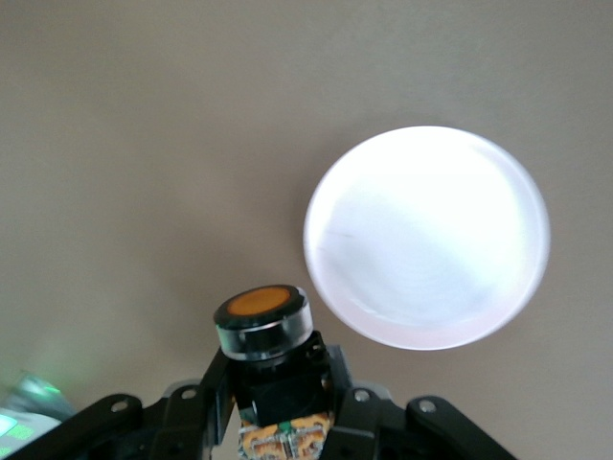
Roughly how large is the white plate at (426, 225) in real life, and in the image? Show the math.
Real size ≈ 18.9 cm
Edge pixels: (304, 238), (549, 238)
Size in the image = 549 - 304 = 245 px
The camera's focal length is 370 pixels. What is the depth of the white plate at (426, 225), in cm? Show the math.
Distance from the camera = focal length × real size / size in the image = 370 × 18.9 / 245 = 28.5 cm
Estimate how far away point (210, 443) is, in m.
0.117
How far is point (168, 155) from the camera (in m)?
0.353
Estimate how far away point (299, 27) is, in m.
0.300
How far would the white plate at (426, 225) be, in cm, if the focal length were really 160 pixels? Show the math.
Distance from the camera = focal length × real size / size in the image = 160 × 18.9 / 245 = 12.3 cm
